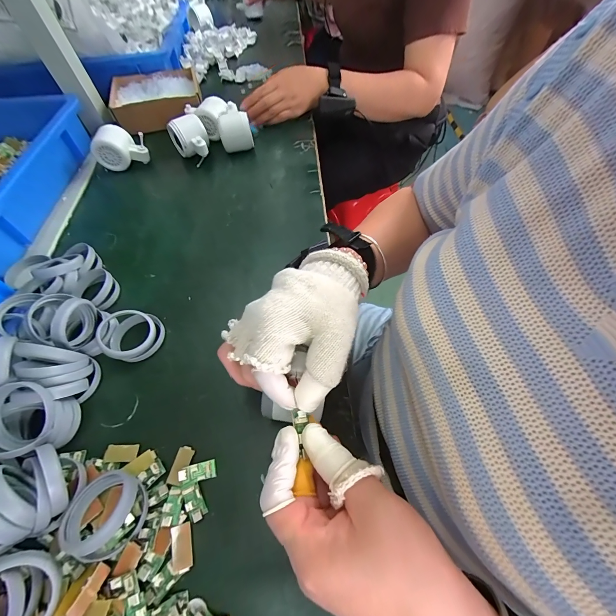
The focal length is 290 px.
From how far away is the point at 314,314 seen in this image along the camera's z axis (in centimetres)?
21.2

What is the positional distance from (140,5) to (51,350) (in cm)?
93.2

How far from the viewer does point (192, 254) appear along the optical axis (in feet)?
1.387

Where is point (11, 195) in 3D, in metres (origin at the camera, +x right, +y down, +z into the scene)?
(-0.393, -0.150, 0.383)

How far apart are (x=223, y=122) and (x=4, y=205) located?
0.335 meters

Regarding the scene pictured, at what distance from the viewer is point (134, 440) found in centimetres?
29.3

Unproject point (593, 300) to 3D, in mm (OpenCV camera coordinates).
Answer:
(146, -4, 147)

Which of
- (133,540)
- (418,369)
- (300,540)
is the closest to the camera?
(300,540)

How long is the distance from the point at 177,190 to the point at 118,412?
37.2cm

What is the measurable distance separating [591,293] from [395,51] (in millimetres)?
715

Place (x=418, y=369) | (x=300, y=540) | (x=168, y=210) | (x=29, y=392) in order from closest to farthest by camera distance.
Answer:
(x=300, y=540) → (x=418, y=369) → (x=29, y=392) → (x=168, y=210)

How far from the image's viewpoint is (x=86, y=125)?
22.75 inches

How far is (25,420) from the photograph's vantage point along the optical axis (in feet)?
0.951

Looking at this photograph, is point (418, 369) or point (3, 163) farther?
point (3, 163)

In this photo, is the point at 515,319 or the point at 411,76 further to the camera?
the point at 411,76

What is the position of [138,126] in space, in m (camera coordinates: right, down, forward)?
(-0.358, -0.383, 0.611)

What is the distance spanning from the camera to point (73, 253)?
0.404m

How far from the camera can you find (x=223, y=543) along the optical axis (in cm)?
24.8

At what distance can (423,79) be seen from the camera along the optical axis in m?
0.594

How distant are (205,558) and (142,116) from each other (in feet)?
2.414

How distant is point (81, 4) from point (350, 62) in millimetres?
537

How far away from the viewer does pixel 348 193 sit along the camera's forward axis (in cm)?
90.8

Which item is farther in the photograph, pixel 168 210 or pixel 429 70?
pixel 429 70
